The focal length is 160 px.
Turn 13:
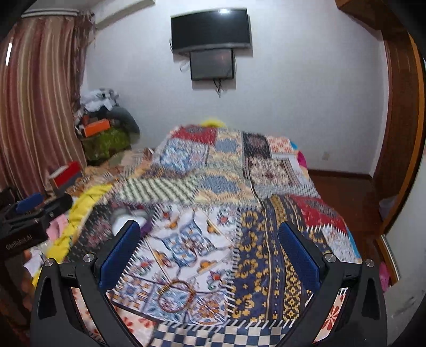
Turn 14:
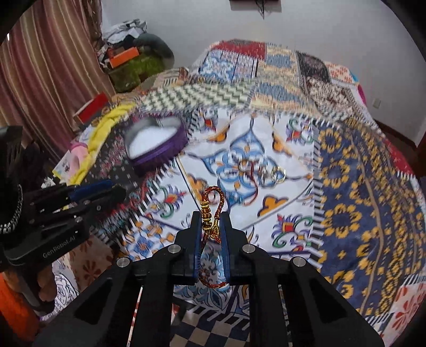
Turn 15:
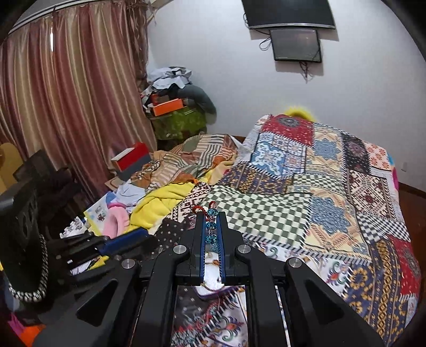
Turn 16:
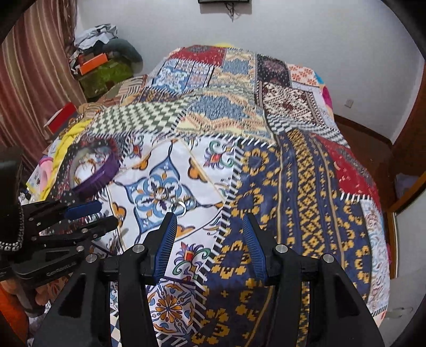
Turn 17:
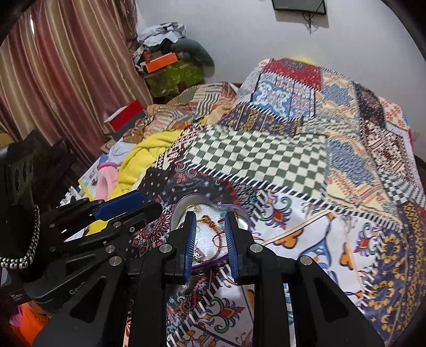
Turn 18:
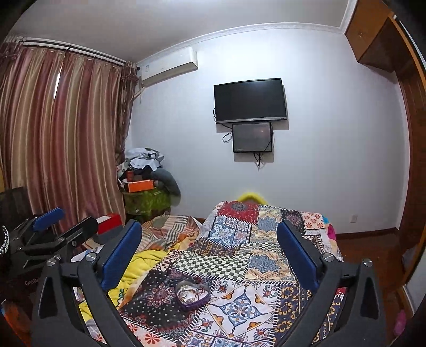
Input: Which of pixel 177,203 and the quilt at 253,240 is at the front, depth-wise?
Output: The quilt at 253,240
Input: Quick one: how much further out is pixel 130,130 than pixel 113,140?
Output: About 0.38 meters
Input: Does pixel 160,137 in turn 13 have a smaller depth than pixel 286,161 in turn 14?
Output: No
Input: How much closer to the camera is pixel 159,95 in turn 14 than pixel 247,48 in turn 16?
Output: 0.69 meters
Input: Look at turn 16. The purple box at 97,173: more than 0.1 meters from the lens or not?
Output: Yes
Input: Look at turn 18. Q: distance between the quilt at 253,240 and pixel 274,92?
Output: About 1.36 meters
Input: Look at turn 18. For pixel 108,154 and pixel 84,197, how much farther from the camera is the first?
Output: About 0.30 meters
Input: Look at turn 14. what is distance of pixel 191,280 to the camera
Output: About 0.06 meters
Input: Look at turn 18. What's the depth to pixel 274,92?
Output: About 1.37 meters
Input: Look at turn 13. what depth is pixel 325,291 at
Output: About 0.04 meters
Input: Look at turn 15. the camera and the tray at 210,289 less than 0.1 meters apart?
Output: No
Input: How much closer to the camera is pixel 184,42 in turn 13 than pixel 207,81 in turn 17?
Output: 0.46 meters
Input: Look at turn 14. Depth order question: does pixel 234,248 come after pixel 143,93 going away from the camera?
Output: No
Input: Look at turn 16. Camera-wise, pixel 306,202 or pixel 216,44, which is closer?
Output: Pixel 306,202
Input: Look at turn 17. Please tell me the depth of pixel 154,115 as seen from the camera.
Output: About 0.85 meters
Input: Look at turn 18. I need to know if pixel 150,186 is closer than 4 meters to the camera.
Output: Yes
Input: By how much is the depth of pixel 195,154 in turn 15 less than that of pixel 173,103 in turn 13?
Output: 0.48 meters
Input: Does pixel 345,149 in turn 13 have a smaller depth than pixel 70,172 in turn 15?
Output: No
